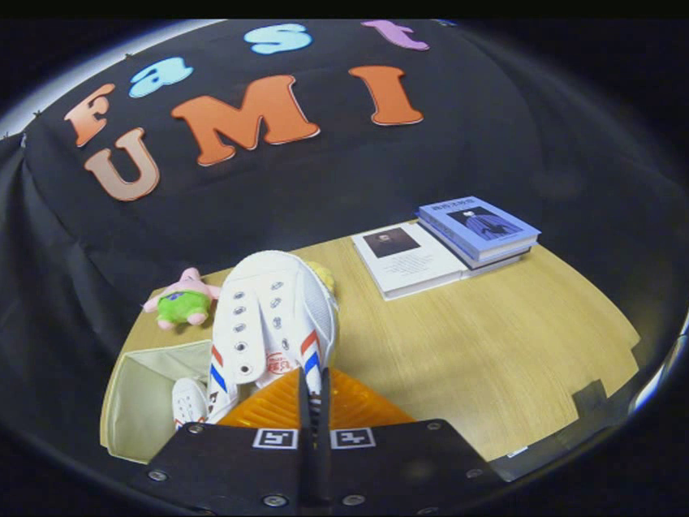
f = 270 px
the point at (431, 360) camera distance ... 35.4 centimeters
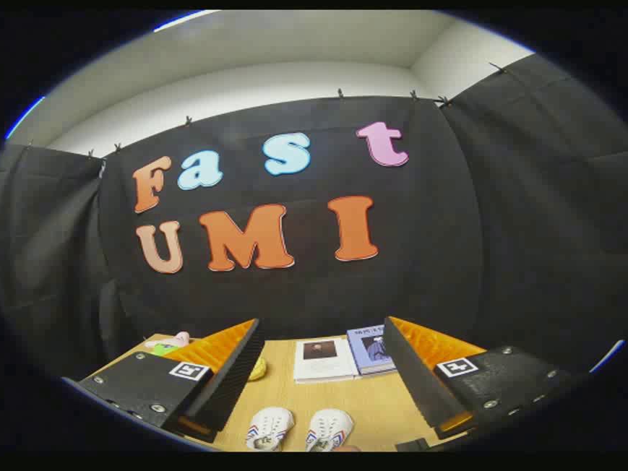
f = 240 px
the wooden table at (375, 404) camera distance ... 43.7 centimeters
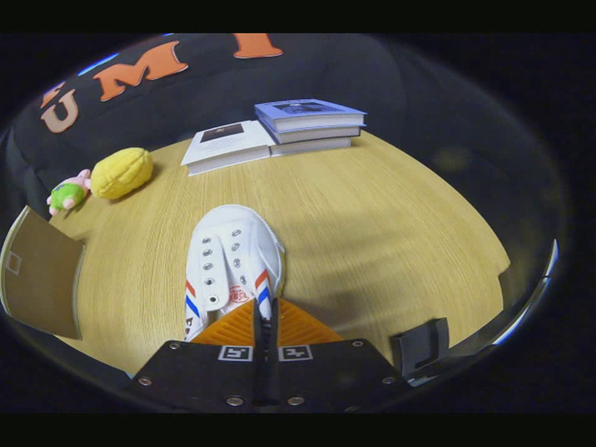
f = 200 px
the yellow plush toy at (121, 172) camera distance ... 26.5 centimeters
